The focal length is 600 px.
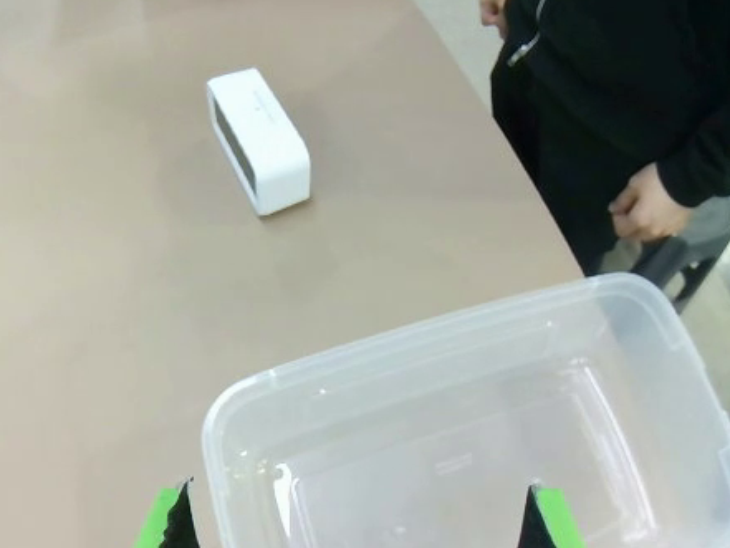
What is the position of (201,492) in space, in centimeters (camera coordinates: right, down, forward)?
(-11.8, 15.7, 40.1)

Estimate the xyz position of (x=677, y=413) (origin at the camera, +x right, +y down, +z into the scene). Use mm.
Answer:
(228, 95, 387)

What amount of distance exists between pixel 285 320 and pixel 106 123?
307mm

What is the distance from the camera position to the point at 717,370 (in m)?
1.51

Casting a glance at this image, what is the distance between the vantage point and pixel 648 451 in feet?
1.39

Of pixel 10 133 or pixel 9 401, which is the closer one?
pixel 9 401

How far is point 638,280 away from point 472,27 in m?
1.98

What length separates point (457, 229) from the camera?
0.53 m

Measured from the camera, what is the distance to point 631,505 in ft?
1.35

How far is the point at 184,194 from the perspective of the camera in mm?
537

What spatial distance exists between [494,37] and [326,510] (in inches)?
81.57

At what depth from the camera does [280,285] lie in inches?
19.40

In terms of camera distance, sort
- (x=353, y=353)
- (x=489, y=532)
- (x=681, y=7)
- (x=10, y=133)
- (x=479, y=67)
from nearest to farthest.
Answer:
(x=353, y=353)
(x=489, y=532)
(x=681, y=7)
(x=10, y=133)
(x=479, y=67)

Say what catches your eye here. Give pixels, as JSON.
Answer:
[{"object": "clear plastic tub", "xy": [459, 317]}]

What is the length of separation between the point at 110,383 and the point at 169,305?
0.08 meters

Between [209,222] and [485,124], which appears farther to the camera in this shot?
[485,124]

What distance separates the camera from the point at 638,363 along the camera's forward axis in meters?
0.42

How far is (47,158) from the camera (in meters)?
0.56
